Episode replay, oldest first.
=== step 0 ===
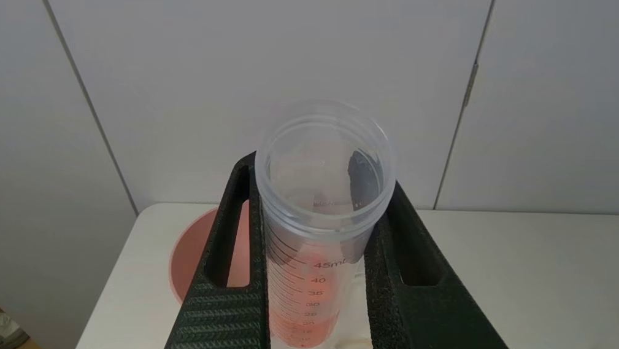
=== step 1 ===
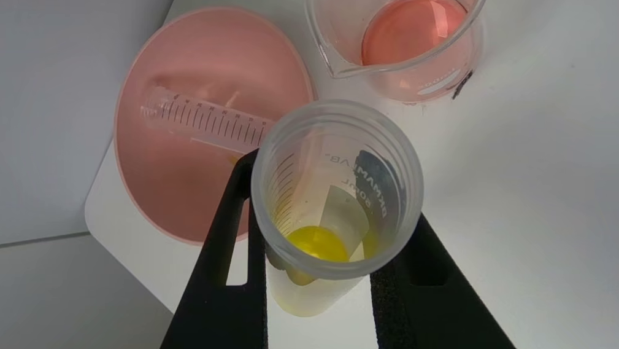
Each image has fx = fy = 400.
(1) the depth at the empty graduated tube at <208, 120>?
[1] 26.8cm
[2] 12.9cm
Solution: 1
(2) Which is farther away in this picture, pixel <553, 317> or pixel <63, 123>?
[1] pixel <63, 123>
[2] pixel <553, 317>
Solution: 1
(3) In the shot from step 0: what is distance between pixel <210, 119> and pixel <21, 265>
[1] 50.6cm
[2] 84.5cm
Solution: 1
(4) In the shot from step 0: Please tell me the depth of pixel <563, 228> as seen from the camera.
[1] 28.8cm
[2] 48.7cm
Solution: 2
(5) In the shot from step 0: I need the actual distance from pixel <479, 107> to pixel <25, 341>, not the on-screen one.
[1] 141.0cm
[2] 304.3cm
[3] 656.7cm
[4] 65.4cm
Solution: 1
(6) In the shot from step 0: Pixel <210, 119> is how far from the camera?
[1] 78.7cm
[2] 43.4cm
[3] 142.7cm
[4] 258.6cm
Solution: 2
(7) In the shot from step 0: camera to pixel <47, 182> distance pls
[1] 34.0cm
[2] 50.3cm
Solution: 2
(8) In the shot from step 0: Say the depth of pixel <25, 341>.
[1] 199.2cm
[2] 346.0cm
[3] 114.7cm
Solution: 3
